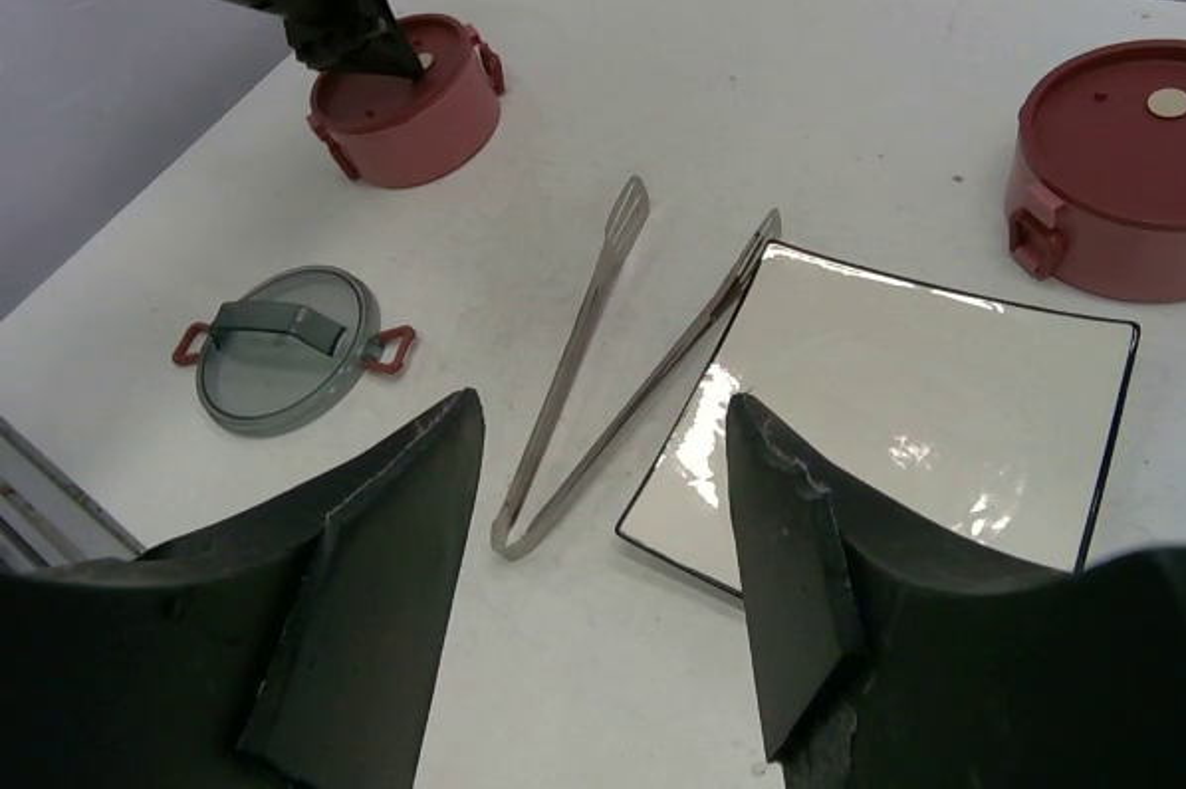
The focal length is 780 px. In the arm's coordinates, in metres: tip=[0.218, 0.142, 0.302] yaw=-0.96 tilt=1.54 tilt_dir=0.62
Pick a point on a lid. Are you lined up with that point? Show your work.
Lid: at (1147, 133)
Going straight down, the gripper lands at: (772, 712)
Offset right in the picture ≈ 0.245 m
Offset up in the picture ≈ 0.270 m
Picture right, in the arm's axes = (cos(yaw), sin(yaw)) = (cos(-0.96), sin(-0.96)) = (0.574, -0.819)
Picture up, in the arm's axes = (-sin(yaw), cos(yaw)) = (0.819, 0.574)
Move = offset right * picture right + offset up * picture up = 0.245 * (0.574, -0.819) + 0.270 * (0.819, 0.574) = (0.362, -0.046) m
Target = tip + move = (0.218, 0.142) + (0.362, -0.046) = (0.580, 0.096) m
Distance to move = sqrt(0.362^2 + (-0.046)^2) = 0.365 m
Lined up (within 0.02 m)? 0.365 >= 0.02, so no
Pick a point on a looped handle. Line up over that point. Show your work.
Looped handle: at (407, 334)
Going straight down, the gripper lands at: (772, 712)
Offset right in the picture ≈ -0.232 m
Offset up in the picture ≈ 0.254 m
Picture right, in the arm's axes = (cos(yaw), sin(yaw)) = (cos(-0.96), sin(-0.96)) = (0.574, -0.819)
Picture up, in the arm's axes = (-sin(yaw), cos(yaw)) = (0.819, 0.574)
Move = offset right * picture right + offset up * picture up = -0.232 * (0.574, -0.819) + 0.254 * (0.819, 0.574) = (0.075, 0.336) m
Target = tip + move = (0.218, 0.142) + (0.075, 0.336) = (0.293, 0.478) m
Distance to move = sqrt(0.075^2 + 0.336^2) = 0.344 m
Lined up before the move (within 0.02 m)? 0.344 >= 0.02, so no
